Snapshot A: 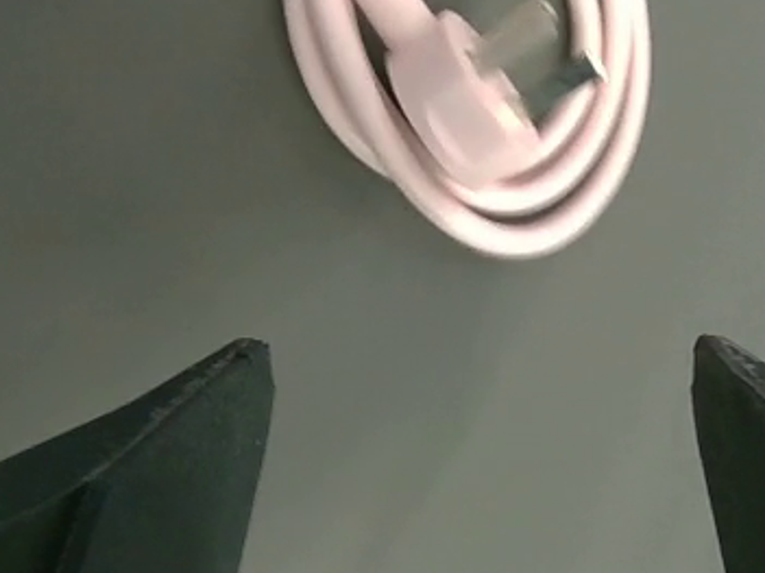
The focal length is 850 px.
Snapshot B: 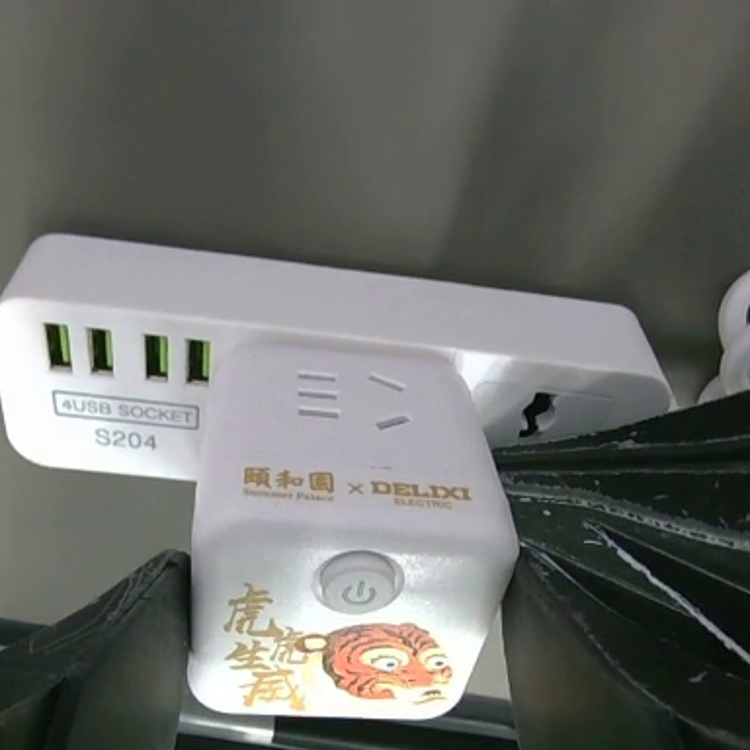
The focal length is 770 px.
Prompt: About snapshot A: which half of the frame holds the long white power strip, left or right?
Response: right

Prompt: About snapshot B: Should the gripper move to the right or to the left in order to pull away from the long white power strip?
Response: right

